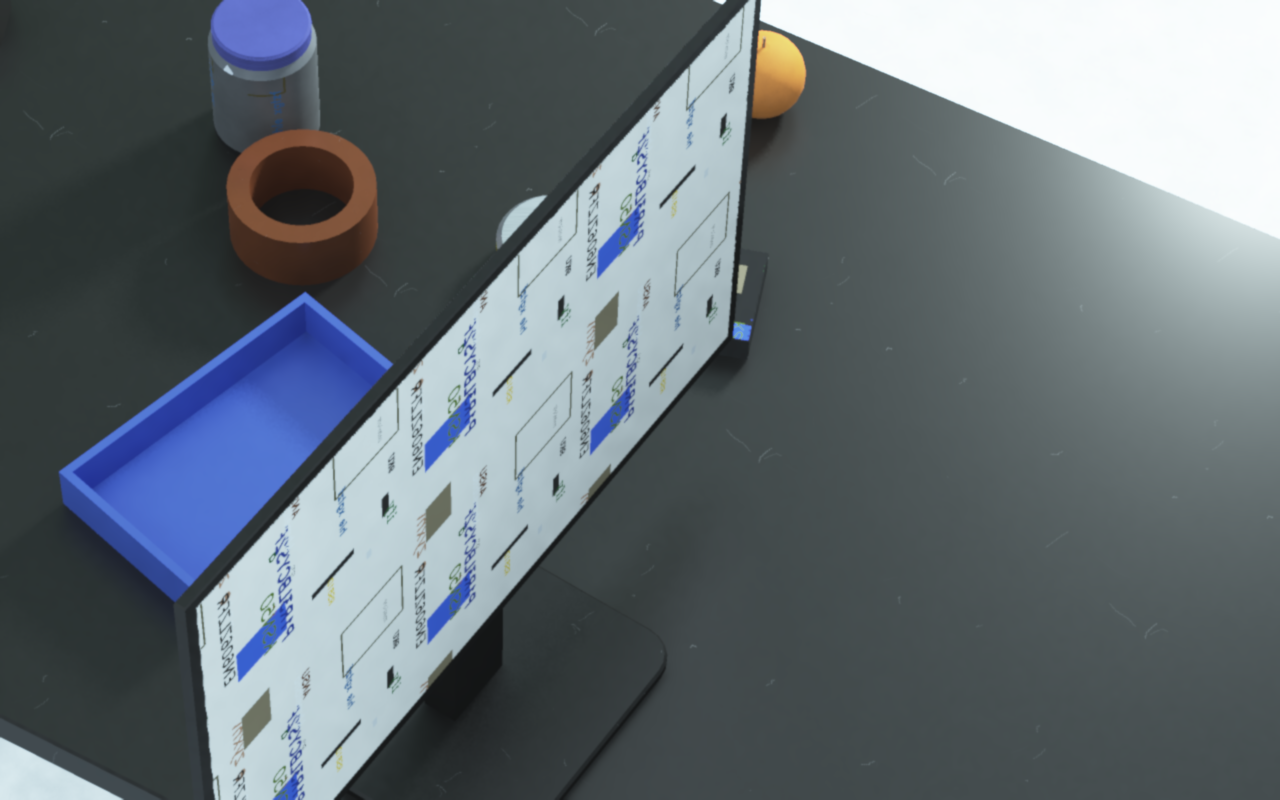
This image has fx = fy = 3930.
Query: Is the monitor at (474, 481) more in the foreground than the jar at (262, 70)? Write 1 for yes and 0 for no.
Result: 1
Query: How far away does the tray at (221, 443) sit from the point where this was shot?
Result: 9.1 feet.
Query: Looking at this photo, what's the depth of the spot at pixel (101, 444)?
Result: 8.9 feet.
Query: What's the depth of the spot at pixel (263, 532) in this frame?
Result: 7.1 feet.
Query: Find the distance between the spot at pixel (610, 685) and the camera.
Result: 8.7 feet.
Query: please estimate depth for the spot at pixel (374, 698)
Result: 8.0 feet.
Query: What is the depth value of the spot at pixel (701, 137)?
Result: 8.1 feet.
